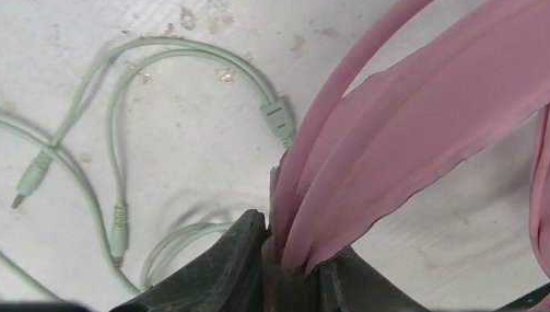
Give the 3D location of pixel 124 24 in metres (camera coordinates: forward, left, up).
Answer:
(0.241, 0.074, 0.065)

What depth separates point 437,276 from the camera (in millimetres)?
291

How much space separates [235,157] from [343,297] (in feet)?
0.63

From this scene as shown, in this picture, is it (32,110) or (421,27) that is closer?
(421,27)

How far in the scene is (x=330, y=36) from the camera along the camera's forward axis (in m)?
0.24

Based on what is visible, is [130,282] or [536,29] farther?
[130,282]

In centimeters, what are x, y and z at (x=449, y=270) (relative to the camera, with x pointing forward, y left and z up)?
(28.9, -11.1, -7.2)

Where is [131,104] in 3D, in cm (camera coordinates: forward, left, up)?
(25.9, 7.6, 2.7)

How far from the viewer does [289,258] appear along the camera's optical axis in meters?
0.11

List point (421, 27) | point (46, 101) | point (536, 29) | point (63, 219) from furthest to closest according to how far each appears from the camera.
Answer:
point (63, 219) > point (46, 101) > point (421, 27) > point (536, 29)

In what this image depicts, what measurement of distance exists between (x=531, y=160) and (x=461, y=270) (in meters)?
0.08

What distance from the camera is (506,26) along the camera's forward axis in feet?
0.34

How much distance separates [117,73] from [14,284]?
6.57 inches

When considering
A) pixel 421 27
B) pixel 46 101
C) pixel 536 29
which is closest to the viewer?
pixel 536 29

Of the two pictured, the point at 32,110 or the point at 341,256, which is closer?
the point at 341,256

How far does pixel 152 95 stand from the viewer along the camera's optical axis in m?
0.26

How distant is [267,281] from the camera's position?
0.12 meters

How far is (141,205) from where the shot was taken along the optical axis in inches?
11.22

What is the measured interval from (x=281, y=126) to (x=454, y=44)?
15.2 centimetres

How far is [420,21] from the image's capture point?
0.748 ft

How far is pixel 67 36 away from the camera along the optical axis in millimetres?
246

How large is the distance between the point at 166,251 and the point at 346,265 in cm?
21.9

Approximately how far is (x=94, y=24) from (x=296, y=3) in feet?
0.33
